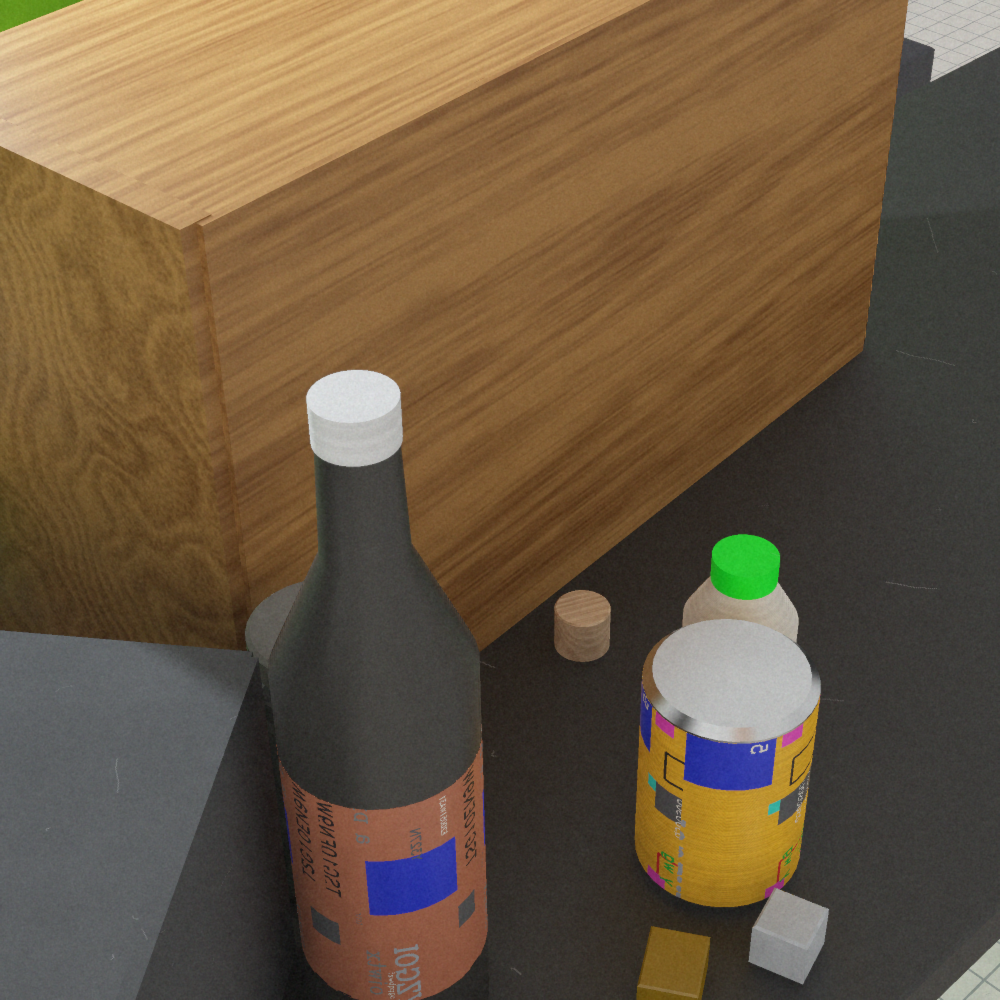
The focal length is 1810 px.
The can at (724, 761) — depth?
Roughly 73.2 cm.
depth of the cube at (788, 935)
Its depth is about 74.9 cm.
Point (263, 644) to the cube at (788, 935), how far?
It comes to 24.8 cm.
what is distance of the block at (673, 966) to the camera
Close to 74.1 cm.
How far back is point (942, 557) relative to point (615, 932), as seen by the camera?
Close to 19.9 cm.
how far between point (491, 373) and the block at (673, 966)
About 27.7 cm.
